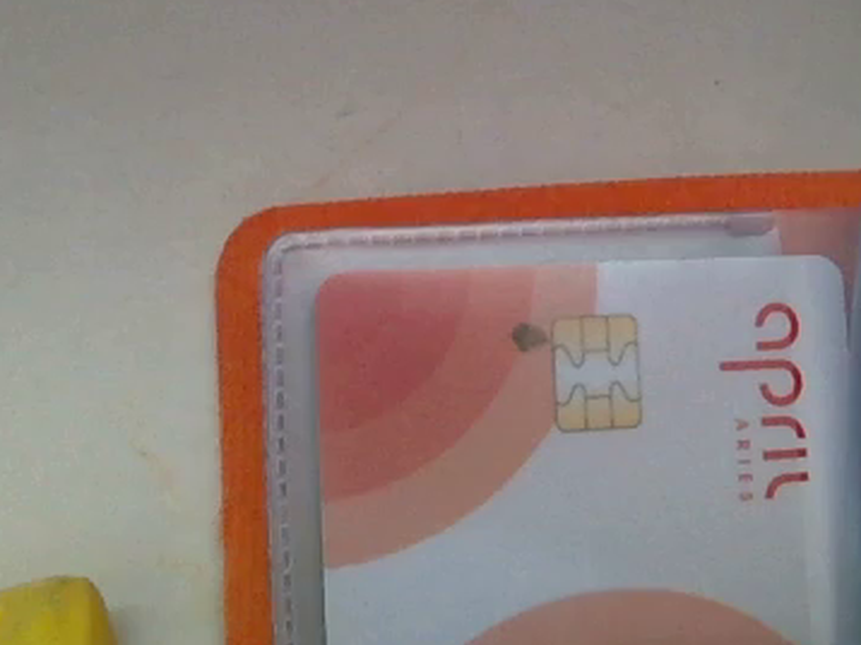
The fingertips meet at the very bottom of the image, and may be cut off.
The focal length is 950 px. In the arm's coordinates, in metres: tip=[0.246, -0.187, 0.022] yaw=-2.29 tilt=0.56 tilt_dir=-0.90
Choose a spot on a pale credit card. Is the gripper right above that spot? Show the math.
Pale credit card: pixel (590, 612)
Spot straight below the gripper: (505, 613)
Error right in the image ≈ 0.009 m
Error up in the image ≈ 0.000 m
Image right, in the arm's axes = (cos(yaw), sin(yaw)) = (cos(-2.29), sin(-2.29)) = (-0.659, -0.752)
Image up, in the arm's axes = (-sin(yaw), cos(yaw)) = (0.752, -0.659)
Move = error right * image right + error up * image up = 0.009 * (-0.659, -0.752) + 0.000 * (0.752, -0.659) = (-0.006, -0.007) m
New position = tip + move = (0.246, -0.187) + (-0.006, -0.007) = (0.240, -0.194) m
Length of the move = sqrt((-0.006)^2 + (-0.007)^2) = 0.009 m
Lined up (within 0.02 m)? 0.009 < 0.02, so yes
